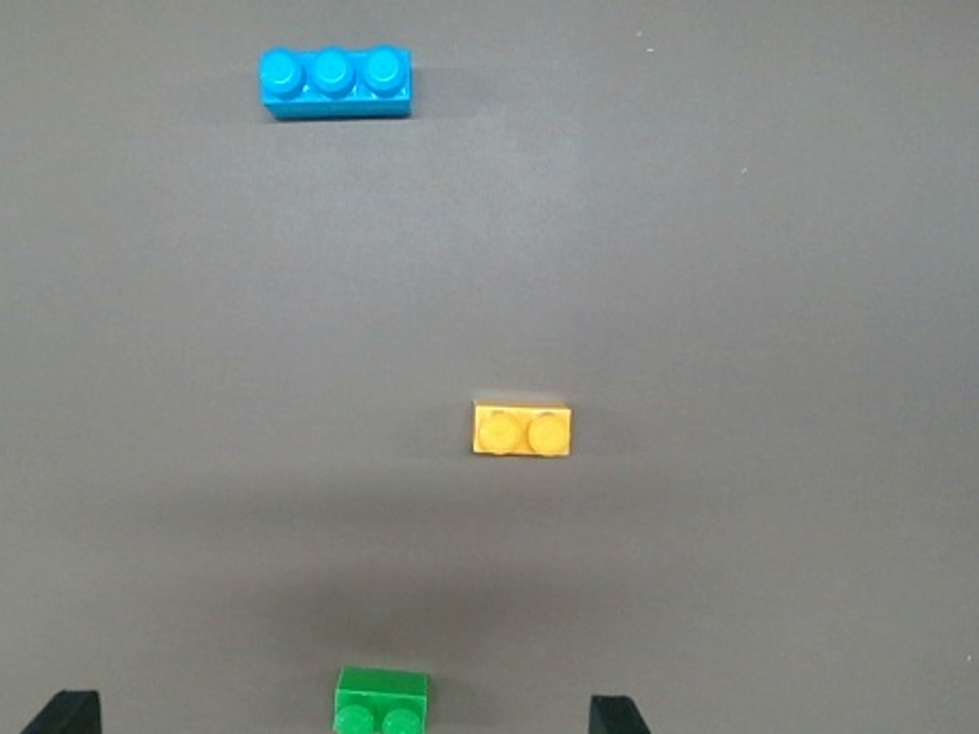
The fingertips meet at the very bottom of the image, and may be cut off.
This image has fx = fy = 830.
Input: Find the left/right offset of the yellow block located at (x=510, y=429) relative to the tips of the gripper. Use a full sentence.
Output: Measured sideways from the fingers, the position of the yellow block located at (x=510, y=429) is 8.0 centimetres to the right.
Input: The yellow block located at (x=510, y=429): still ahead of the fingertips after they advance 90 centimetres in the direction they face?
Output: no
